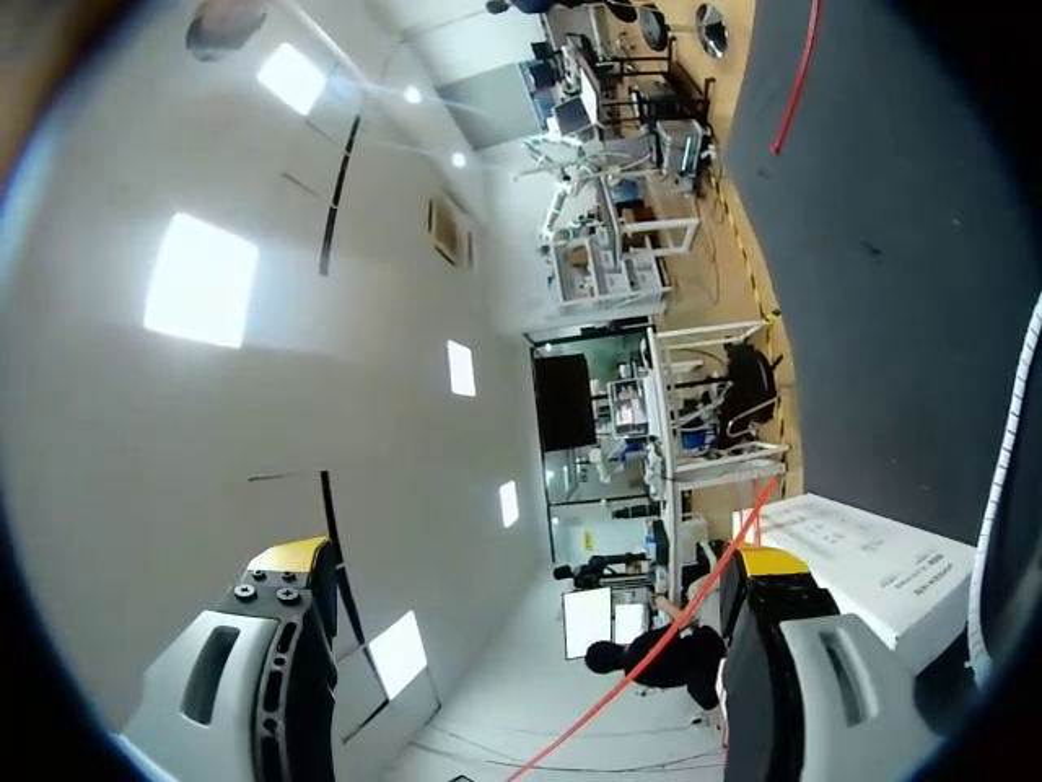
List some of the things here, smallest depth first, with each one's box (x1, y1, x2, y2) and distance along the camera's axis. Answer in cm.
black office chair: [713, 344, 782, 450], 112.2 cm
black monitor: [554, 98, 593, 135], 162.0 cm
white metal workbench: [646, 319, 786, 604], 165.9 cm
square ceiling light: [370, 611, 427, 701], 191.8 cm
white screen: [614, 604, 646, 645], 206.9 cm
white screen: [563, 588, 612, 660], 210.2 cm
black monitor: [534, 355, 598, 453], 222.7 cm
square ceiling light: [448, 340, 475, 398], 385.4 cm
square ceiling light: [498, 481, 519, 528], 482.7 cm

